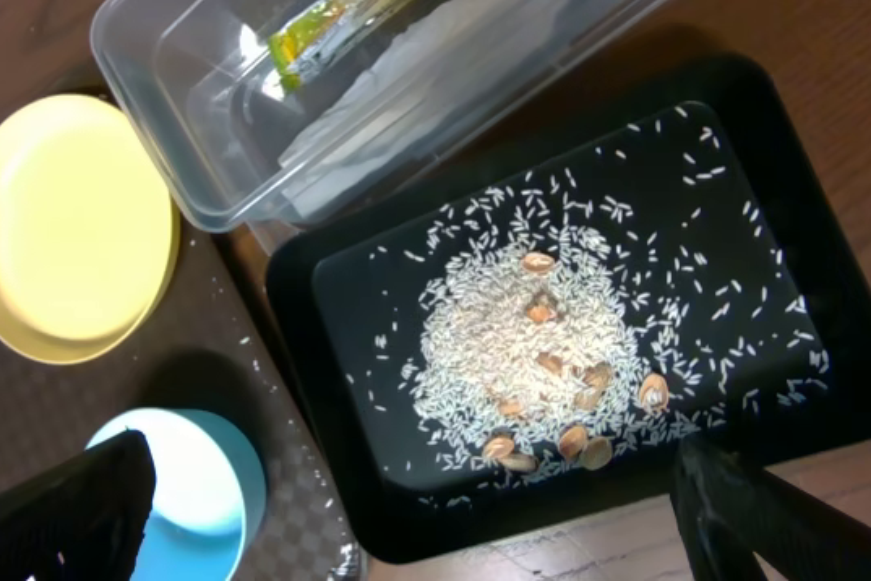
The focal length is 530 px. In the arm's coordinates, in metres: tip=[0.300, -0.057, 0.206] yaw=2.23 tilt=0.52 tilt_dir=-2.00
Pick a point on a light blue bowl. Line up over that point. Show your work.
Light blue bowl: at (195, 539)
Going straight down, the gripper lands at: (502, 359)
Offset right in the picture ~ -0.204 m
Offset up in the picture ~ -0.129 m
Picture right, in the arm's axes = (cos(yaw), sin(yaw)) = (cos(2.23), sin(2.23)) = (-0.612, 0.790)
Picture up, in the arm's axes = (-sin(yaw), cos(yaw)) = (-0.790, -0.612)
Move = offset right * picture right + offset up * picture up = -0.204 * (-0.612, 0.790) + (-0.129) * (-0.790, -0.612) = (0.227, -0.082) m
Target = tip + move = (0.300, -0.057) + (0.227, -0.082) = (0.527, -0.139) m
Distance to move = sqrt(0.227**2 + (-0.082)**2) = 0.241 m
Lined up to begin with (within 0.02 m)? 0.241 >= 0.02, so no
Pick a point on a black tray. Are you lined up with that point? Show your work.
Black tray: at (330, 279)
Going straight down, the gripper lands at: (502, 359)
Offset right in the picture ~ -0.106 m
Offset up in the picture ~ 0.046 m
Picture right, in the arm's axes = (cos(yaw), sin(yaw)) = (cos(2.23), sin(2.23)) = (-0.612, 0.790)
Picture up, in the arm's axes = (-sin(yaw), cos(yaw)) = (-0.790, -0.612)
Move = offset right * picture right + offset up * picture up = -0.106 * (-0.612, 0.790) + 0.046 * (-0.790, -0.612) = (0.029, -0.112) m
Target = tip + move = (0.300, -0.057) + (0.029, -0.112) = (0.329, -0.169) m
Distance to move = sqrt(0.029**2 + (-0.112)**2) = 0.116 m
Lined up (within 0.02 m)? 0.116 >= 0.02, so no
